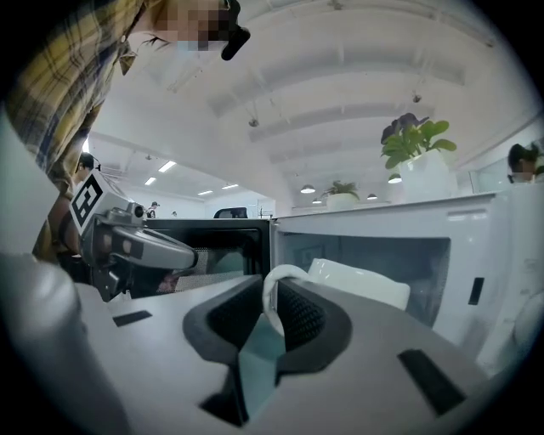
Q1. Give me the depth of the spot at (x=301, y=156). (Unit: cm)
A1. About 435 centimeters.

Q2. For the spot at (x=232, y=105) and the spot at (x=189, y=205), whose distance to the camera is larger?
A2. The spot at (x=189, y=205).

Q3. Need the farther of the spot at (x=273, y=246) and the spot at (x=335, y=155) from the camera.
A3. The spot at (x=335, y=155).

Q4. Camera distance of the spot at (x=265, y=209)? (Unit: cm)
A4. About 570 centimeters.

Q5. Quick sanity check: the spot at (x=209, y=225) more than 10 centimeters out from the camera? Write 1 for yes and 0 for no.
A5. 1

